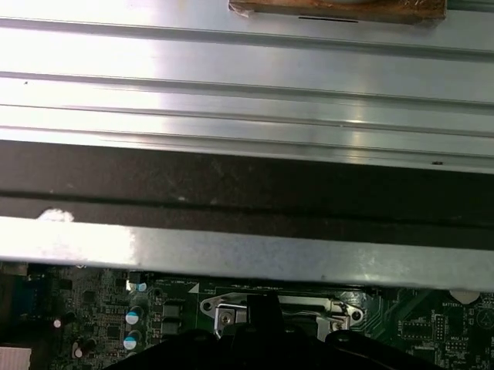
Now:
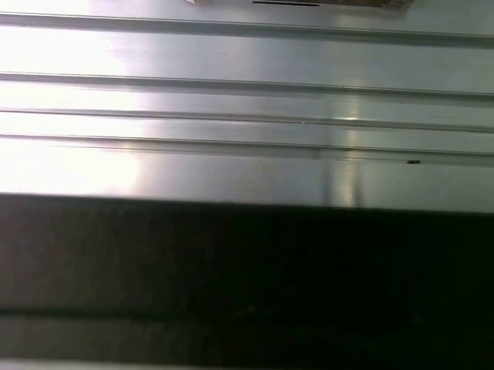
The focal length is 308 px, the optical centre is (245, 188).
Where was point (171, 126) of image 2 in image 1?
[219, 127]
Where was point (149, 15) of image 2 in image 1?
[202, 26]
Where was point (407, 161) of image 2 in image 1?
[430, 162]
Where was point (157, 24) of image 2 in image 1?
[208, 34]
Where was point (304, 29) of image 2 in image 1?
[341, 43]
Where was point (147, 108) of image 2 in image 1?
[198, 110]
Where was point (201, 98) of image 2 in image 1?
[247, 103]
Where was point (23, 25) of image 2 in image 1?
[88, 33]
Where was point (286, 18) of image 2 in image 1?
[326, 32]
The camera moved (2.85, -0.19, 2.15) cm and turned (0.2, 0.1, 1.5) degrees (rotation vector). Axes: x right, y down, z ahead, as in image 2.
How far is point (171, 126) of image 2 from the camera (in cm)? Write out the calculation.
In image 1: (219, 127)
Lens distortion: small
With the camera's turn undone = (219, 127) rotated by (-0.2, -0.1, -1.5) degrees = (217, 129)
Disparity in x = 217 - 171 = 46 px
Pixels from centre = 217 - 245 = -28 px
Depth = (focal length * move right - pixels from centre * move ahead) / disparity = (308 * 2.85 - (-28) * 2.15) / 46 = (877.8 - (-60.2)) / 46 = 938 / 46 = 20.4 cm
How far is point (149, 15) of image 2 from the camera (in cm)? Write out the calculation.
In image 1: (202, 26)
Lens distortion: small
With the camera's turn undone = (202, 26) rotated by (-0.2, -0.1, -1.5) degrees = (197, 29)
Disparity in x = 197 - 149 = 48 px
Pixels from centre = 197 - 245 = -48 px
Depth = (focal length * move right - pixels from centre * move ahead) / disparity = (308 * 2.85 - (-48) * 2.15) / 48 = (877.8 - (-103.2)) / 48 = 981 / 48 = 20.4 cm
